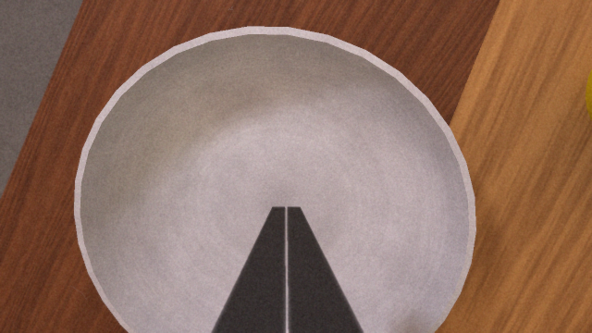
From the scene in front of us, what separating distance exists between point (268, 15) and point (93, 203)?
0.126 metres

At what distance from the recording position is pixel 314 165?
0.730 feet

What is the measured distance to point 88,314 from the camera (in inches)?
10.47

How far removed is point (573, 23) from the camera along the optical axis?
198 millimetres

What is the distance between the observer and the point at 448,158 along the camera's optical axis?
0.596 ft

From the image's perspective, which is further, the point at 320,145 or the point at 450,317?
the point at 450,317

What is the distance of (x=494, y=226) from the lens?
229 mm

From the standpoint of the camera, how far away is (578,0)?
0.195m

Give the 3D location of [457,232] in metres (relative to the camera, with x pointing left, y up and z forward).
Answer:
(-0.075, -0.031, 0.192)

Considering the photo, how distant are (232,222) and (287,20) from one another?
113mm

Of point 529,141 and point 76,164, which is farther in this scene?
point 76,164

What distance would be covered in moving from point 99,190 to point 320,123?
0.375 feet

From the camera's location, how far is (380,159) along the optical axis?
213mm

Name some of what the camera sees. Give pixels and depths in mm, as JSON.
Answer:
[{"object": "bowl", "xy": [259, 150], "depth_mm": 222}]

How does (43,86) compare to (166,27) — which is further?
(43,86)

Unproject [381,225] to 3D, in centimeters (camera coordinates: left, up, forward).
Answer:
(-4.6, -3.2, 22.5)

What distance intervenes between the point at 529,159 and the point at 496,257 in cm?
5.8

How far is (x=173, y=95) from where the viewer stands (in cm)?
19.7
